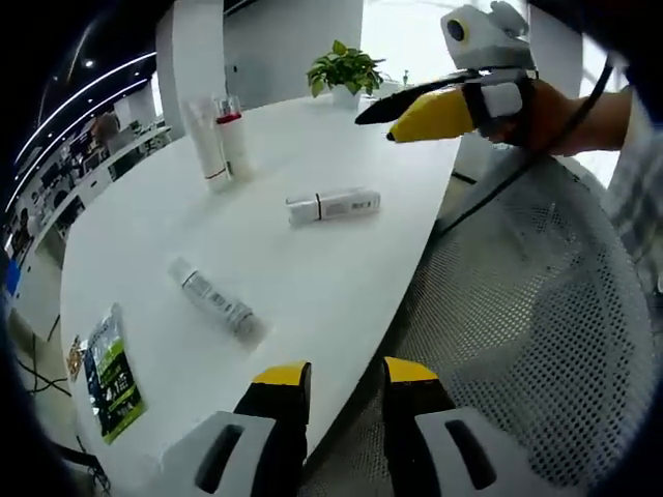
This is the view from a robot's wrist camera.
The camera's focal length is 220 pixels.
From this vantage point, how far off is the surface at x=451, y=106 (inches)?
roughly 3.0 in

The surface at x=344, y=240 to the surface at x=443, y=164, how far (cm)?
roughly 36.2 cm

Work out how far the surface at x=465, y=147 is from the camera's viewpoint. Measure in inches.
roughly 72.0 in

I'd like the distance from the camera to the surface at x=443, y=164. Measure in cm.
roughly 43.7 cm

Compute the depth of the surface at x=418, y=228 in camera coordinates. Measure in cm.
roughly 27.3 cm

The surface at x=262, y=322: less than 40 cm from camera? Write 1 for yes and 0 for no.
1

